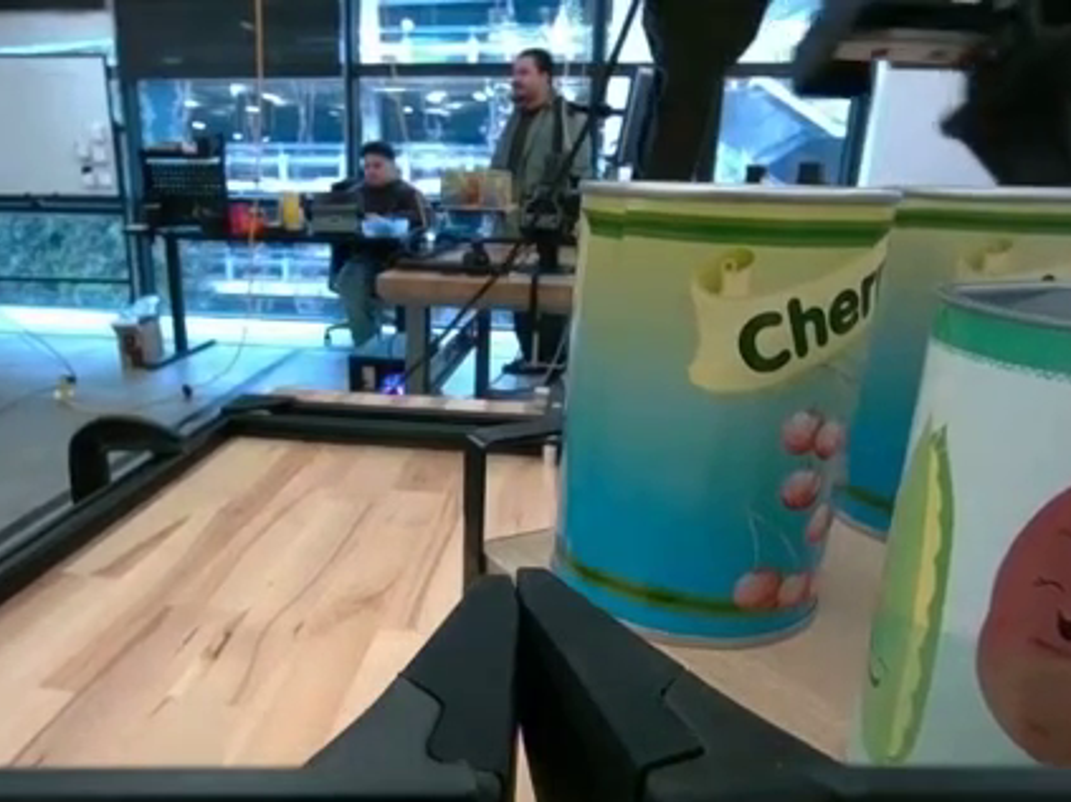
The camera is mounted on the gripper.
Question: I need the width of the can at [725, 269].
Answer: 0.06 m

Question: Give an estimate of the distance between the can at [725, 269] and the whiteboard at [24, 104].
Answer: 5.70 m

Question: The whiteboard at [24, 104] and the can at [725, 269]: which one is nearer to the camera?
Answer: The can

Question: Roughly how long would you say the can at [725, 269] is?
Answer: 0.10 m

